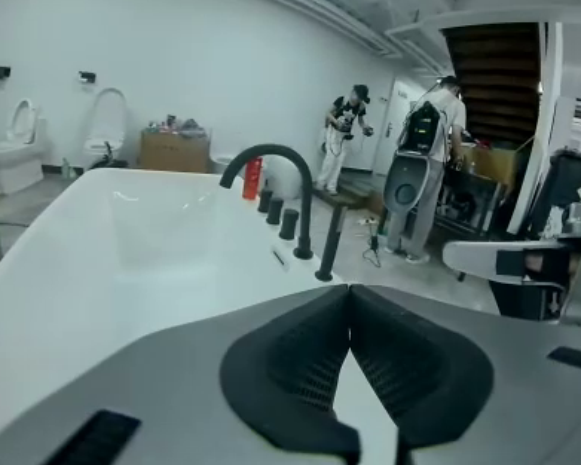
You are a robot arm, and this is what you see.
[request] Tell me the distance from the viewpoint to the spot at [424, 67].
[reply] approximately 3.84 m
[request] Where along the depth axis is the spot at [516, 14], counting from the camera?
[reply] approximately 0.96 m
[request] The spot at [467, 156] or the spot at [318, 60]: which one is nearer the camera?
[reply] the spot at [467, 156]
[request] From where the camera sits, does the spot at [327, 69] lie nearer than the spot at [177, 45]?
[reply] no
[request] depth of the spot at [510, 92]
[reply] approximately 2.18 m
